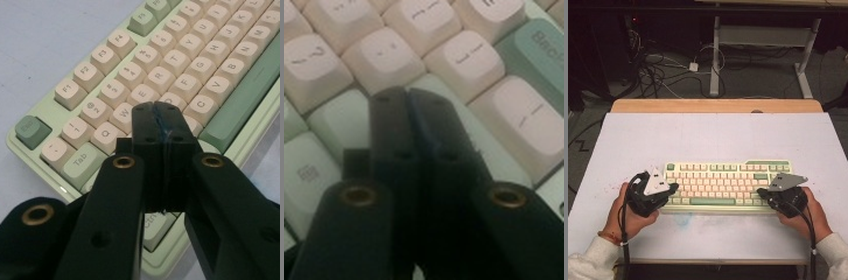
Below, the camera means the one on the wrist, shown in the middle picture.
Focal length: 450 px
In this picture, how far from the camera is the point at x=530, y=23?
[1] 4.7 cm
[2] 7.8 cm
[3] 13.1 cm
3
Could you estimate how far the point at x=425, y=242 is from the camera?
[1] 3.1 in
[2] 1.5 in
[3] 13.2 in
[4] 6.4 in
1
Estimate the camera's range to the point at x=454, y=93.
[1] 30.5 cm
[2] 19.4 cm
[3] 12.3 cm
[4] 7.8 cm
3
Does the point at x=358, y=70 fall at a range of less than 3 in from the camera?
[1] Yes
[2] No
2
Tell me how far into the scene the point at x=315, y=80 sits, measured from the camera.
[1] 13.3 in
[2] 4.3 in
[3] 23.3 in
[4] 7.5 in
2
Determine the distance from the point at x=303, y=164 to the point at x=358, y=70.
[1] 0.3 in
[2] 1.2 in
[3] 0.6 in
2
